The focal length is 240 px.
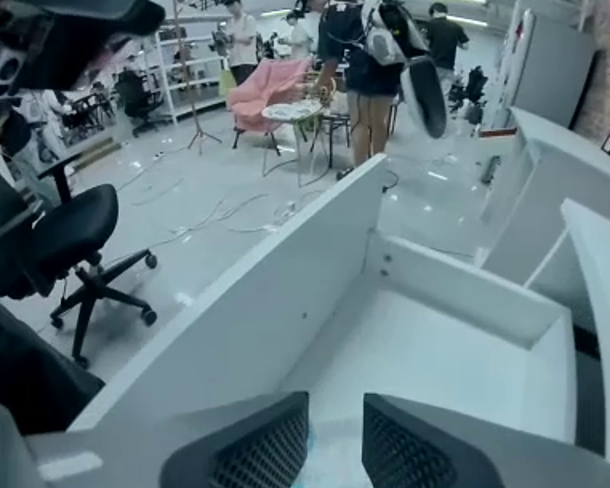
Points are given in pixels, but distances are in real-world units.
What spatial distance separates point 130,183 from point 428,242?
2.626 meters

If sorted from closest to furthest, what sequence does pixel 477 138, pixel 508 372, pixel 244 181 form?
1. pixel 508 372
2. pixel 477 138
3. pixel 244 181

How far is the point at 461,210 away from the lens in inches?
58.04

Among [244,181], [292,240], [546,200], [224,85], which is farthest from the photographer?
[224,85]

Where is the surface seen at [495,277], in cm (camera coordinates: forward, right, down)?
(26.3, 25.4, 3.9)

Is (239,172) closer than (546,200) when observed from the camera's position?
No

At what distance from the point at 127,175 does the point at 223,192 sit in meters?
1.464

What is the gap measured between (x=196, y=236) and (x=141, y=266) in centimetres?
35.3

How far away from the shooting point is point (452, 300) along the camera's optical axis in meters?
0.306

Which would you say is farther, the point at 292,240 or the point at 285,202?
the point at 285,202

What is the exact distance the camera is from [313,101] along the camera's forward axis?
5.794 feet

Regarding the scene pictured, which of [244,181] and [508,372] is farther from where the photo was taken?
[244,181]

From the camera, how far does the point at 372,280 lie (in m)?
0.364

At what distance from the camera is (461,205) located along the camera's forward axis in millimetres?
1518

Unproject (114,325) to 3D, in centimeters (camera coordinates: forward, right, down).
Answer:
(95.2, -89.9, 34.9)

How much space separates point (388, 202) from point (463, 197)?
2.116 ft

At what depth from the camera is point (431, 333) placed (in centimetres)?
29.2

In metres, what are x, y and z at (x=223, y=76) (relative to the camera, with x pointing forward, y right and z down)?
(3.968, -1.514, -3.049)

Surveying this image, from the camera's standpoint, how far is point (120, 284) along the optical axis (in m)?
1.152

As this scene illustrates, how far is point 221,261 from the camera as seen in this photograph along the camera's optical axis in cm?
122.5

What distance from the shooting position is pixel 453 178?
1.847 m

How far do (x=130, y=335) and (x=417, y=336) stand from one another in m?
1.148

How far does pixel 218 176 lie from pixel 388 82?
1459mm
